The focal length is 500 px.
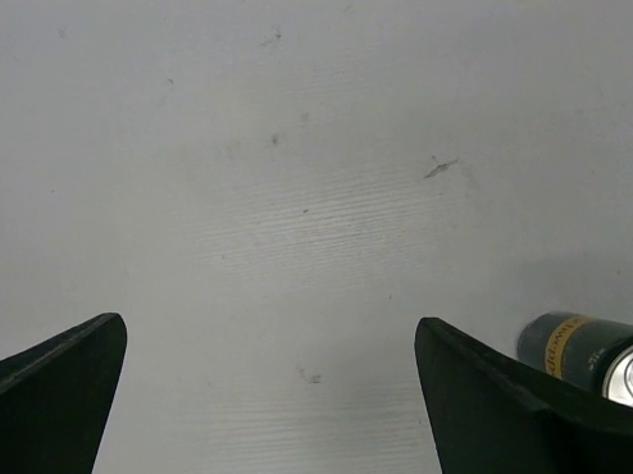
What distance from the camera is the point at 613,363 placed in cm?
22.7

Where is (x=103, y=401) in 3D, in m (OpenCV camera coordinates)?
(-0.058, 0.045, 0.130)

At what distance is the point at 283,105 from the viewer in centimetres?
41.0

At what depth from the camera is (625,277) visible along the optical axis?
1.207ft

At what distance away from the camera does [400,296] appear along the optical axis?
383mm

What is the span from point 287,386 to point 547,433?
1.072 feet

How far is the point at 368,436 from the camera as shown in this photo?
372 millimetres

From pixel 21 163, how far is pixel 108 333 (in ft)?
1.213

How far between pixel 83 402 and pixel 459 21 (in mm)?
391

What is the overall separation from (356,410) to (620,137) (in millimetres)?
280

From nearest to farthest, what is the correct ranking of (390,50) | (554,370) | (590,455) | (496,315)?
(590,455) < (554,370) < (496,315) < (390,50)

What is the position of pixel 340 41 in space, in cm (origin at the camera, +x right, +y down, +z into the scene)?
(1.8, -15.6, 41.1)

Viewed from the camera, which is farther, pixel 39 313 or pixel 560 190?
pixel 39 313

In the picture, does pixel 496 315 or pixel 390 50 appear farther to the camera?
pixel 390 50

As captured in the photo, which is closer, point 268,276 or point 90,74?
point 268,276

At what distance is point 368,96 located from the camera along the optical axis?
404 millimetres

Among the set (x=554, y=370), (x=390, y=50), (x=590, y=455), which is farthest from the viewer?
(x=390, y=50)

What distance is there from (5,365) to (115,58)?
0.394 meters

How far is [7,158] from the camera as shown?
43.1 cm

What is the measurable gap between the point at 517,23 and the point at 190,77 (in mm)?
261

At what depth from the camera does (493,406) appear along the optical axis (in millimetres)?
92

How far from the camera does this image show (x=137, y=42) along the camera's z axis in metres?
0.429

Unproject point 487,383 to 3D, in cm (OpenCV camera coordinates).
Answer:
(3.2, 2.8, 9.5)
